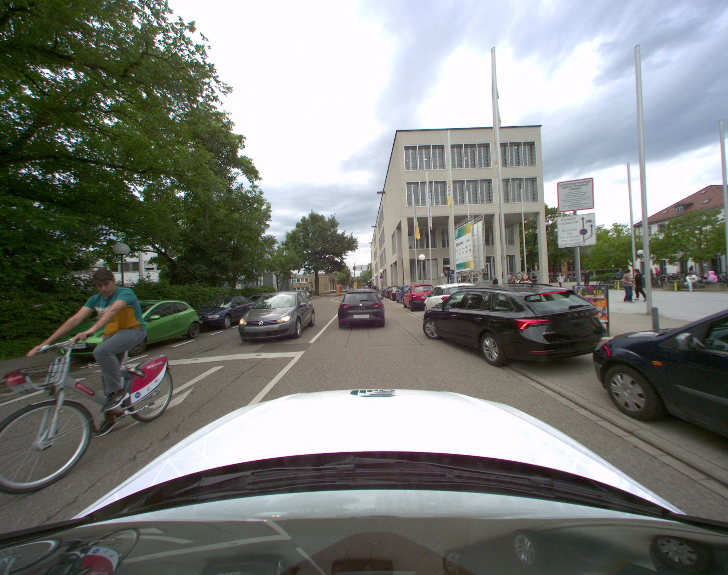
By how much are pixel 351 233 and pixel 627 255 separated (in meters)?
43.9

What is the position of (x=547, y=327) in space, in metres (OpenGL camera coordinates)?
(2.81, -0.65, -4.29)

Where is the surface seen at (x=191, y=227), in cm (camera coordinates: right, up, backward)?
(-1410, 457, -2169)

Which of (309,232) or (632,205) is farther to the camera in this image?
(309,232)

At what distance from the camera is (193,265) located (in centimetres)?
1768

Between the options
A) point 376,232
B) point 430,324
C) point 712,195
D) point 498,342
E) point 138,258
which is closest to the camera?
point 498,342

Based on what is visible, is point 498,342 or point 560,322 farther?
point 498,342

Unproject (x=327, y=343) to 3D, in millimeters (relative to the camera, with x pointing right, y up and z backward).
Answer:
(-1097, -1503, -7170)

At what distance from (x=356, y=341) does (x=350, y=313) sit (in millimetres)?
2021

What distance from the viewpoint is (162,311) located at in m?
9.86

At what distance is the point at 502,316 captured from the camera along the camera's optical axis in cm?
485

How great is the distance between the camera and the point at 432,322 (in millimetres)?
7689

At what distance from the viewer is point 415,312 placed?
48.6 ft

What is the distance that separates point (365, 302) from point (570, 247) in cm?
7020

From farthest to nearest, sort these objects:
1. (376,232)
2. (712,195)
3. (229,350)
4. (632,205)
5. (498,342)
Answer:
(376,232) → (712,195) → (632,205) → (229,350) → (498,342)

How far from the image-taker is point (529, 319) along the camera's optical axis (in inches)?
173

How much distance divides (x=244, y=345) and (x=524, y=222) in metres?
27.6

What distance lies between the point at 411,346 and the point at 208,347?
5576mm

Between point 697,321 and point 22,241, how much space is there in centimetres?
1401

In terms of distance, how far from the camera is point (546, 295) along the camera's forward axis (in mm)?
4697

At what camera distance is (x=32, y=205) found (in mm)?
9303

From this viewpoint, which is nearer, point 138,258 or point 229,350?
point 229,350

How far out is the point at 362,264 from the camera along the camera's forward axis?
51.9 metres
